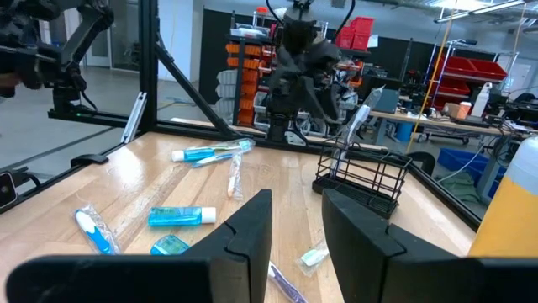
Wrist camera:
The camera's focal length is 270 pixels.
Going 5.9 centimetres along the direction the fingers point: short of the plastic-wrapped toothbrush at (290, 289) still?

Yes

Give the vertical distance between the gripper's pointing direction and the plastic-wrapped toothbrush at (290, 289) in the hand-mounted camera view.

18.6 centimetres down

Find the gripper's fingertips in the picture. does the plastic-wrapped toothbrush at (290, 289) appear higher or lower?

Lower

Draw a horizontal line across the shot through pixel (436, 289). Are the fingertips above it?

Yes

